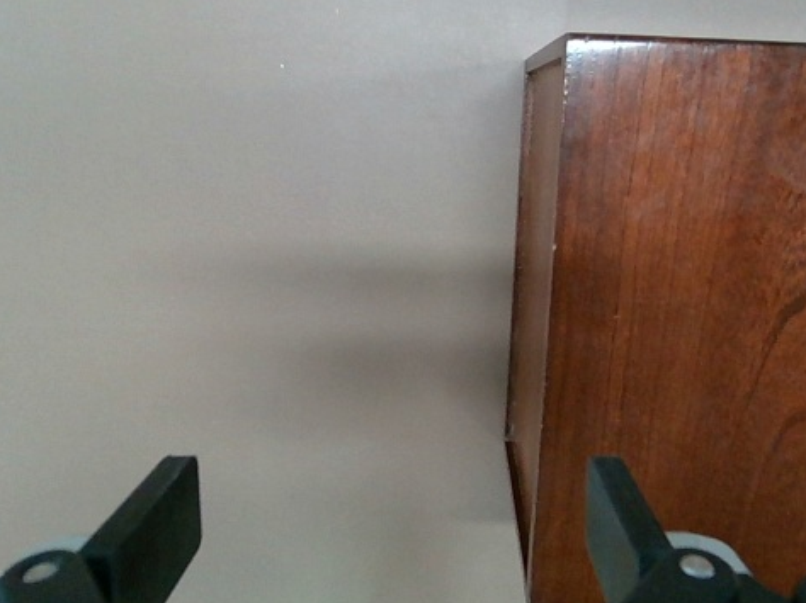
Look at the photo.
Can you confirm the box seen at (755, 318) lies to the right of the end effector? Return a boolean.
True

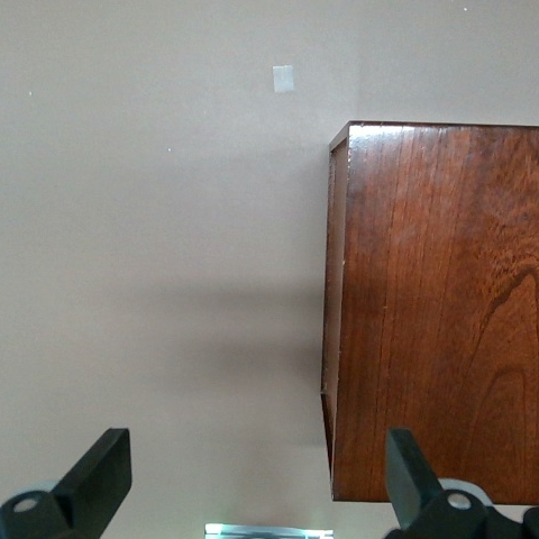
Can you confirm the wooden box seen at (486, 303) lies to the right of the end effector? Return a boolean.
True

